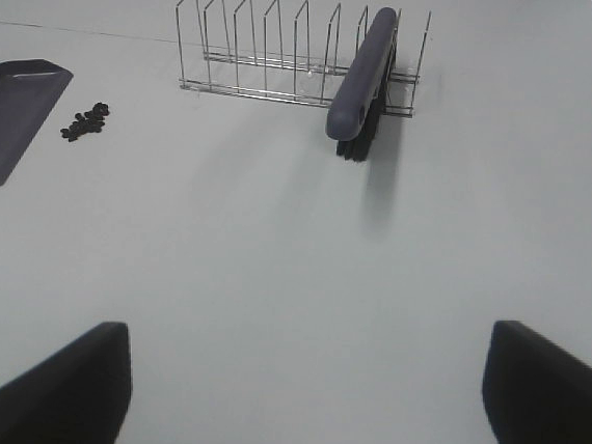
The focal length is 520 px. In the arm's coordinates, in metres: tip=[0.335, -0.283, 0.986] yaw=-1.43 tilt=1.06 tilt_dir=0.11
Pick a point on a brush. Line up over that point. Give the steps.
Brush: at (362, 79)
Where the gripper would land: below the picture
Gap right in the picture ≈ 0.062 m
Gap up in the picture ≈ 0.331 m
Picture right, in the arm's axes = (cos(yaw), sin(yaw)) = (cos(-1.43), sin(-1.43)) = (0.140, -0.990)
Picture up, in the arm's axes = (-sin(yaw), cos(yaw)) = (0.990, 0.140)
Move = gap right × picture right + gap up × picture up = 0.062 × (0.140, -0.990) + 0.331 × (0.990, 0.140) = (0.336, -0.015) m
New position = tip + move = (0.335, -0.283) + (0.336, -0.015) = (0.671, -0.298) m
Length of the move = √(0.336² + (-0.015)²) = 0.336 m
Lined up before the move (within 0.02 m)? 0.336 ≥ 0.02, so no
